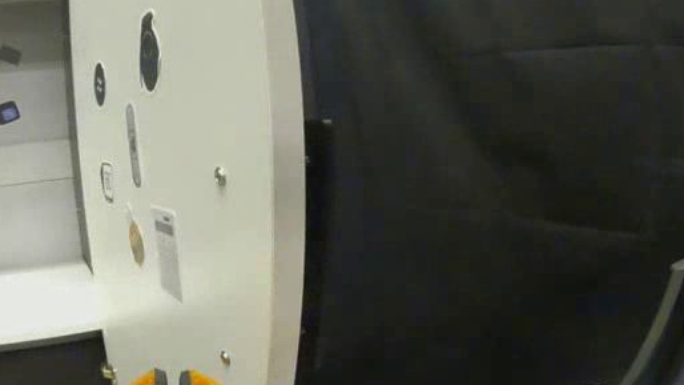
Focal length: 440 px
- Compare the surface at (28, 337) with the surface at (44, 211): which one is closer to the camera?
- The surface at (28, 337) is closest.
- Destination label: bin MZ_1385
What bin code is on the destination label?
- MZ_1385
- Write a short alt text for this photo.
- White cabinet panel with stickers beside dark fabric
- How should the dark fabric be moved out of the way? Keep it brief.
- Pinch an edge and draw it aside gently
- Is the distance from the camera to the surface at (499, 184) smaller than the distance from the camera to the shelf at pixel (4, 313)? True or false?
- false
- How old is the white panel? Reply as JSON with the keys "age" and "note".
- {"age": null, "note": "The photo can't show how old the panel is."}
